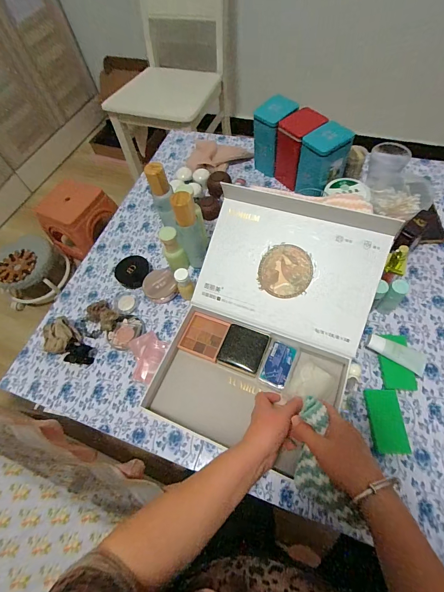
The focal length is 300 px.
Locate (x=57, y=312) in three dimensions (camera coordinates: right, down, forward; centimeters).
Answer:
(-33.6, 3.4, 60.4)

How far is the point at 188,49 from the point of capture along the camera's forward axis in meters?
1.324

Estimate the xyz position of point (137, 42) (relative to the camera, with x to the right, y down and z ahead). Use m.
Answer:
(-0.520, -1.568, 1.831)

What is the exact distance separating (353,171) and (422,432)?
0.542 m

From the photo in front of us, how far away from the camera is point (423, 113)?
1702 mm

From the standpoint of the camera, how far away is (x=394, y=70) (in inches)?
66.86

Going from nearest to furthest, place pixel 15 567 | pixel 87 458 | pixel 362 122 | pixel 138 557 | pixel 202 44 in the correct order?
pixel 138 557, pixel 15 567, pixel 87 458, pixel 202 44, pixel 362 122

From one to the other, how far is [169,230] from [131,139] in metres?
1.100

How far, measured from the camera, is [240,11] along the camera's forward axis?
1.556m

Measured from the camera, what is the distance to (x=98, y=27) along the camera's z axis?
1.682 m

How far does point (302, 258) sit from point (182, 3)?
4.537ft

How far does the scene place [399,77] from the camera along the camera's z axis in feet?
5.589

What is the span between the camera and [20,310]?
123.3 cm

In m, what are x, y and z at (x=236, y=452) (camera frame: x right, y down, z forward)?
(0.018, 0.190, 0.359)

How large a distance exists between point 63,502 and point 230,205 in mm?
579

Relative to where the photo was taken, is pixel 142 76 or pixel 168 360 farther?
pixel 142 76

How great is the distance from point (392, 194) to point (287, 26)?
1678 millimetres

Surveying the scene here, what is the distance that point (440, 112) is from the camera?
5.360ft

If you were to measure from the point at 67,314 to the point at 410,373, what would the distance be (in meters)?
0.633

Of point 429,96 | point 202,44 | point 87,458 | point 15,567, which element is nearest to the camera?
point 15,567

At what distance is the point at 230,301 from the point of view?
20.26 inches

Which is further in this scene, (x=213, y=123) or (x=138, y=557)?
(x=213, y=123)

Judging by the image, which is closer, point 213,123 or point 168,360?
point 168,360
